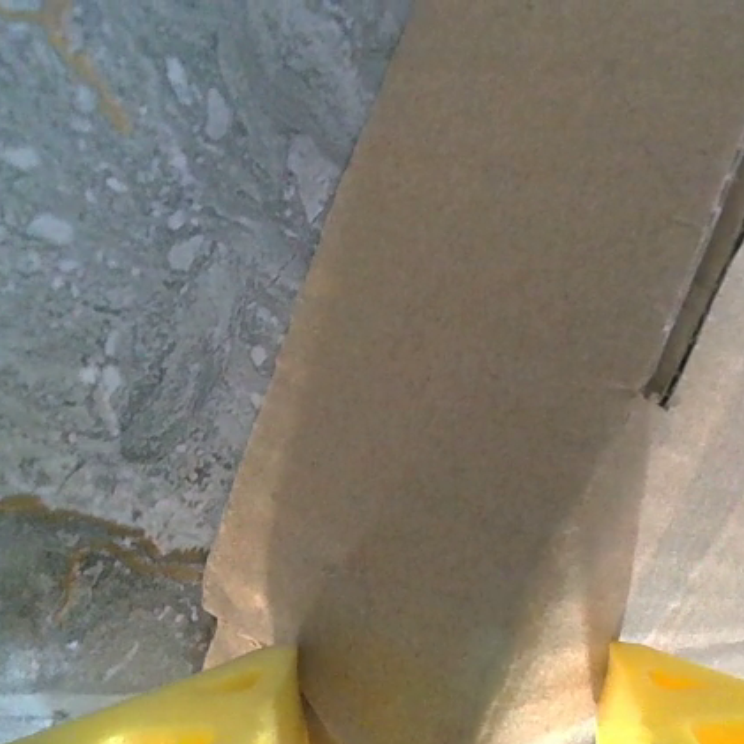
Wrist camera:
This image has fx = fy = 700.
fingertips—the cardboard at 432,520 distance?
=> Approx. 2.7cm.
